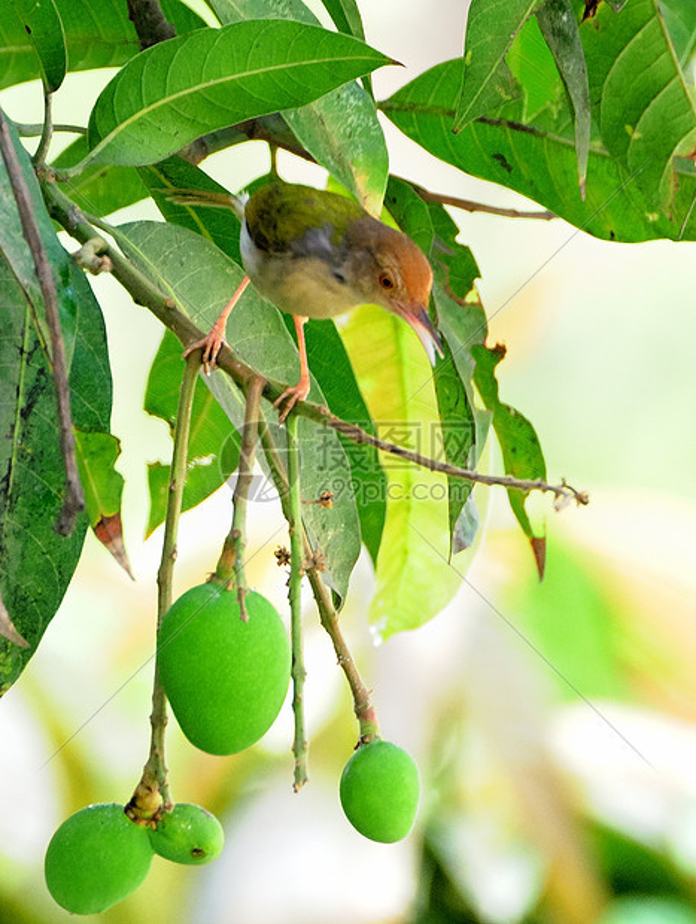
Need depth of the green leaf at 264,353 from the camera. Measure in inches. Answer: 19.4 inches.
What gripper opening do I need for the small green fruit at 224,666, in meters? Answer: 0.030 meters.
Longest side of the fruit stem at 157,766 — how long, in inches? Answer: 4.6 inches.
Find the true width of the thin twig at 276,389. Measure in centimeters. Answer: 0.4 centimeters.
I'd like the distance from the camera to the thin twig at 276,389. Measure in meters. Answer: 0.379 meters.
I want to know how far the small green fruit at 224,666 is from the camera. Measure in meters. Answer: 0.356 meters.
